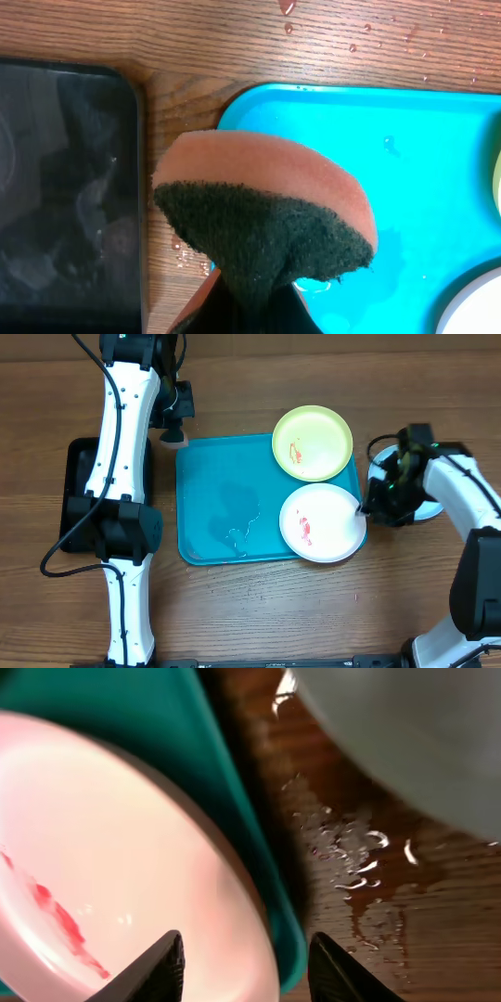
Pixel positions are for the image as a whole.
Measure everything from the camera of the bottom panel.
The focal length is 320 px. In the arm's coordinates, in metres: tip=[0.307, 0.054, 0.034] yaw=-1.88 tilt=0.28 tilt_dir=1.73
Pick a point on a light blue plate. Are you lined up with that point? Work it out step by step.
Light blue plate: pixel (442, 741)
Going straight down, the gripper lands at: (268, 873)
Gap right in the picture ≈ 0.049 m
Gap up in the picture ≈ 0.054 m
Picture right, in the arm's axes = (cos(yaw), sin(yaw)) = (cos(-1.88), sin(-1.88)) = (-0.304, -0.953)
Picture up, in the arm's axes = (-sin(yaw), cos(yaw)) = (0.953, -0.304)
Move = gap right × picture right + gap up × picture up = 0.049 × (-0.304, -0.953) + 0.054 × (0.953, -0.304) = (0.037, -0.063) m
New position = tip + move = (0.307, 0.054) + (0.037, -0.063) = (0.344, -0.009) m
Distance to move = √(0.037² + (-0.063)²) = 0.073 m
Lined up (within 0.02 m)? 0.073 ≥ 0.02, so no
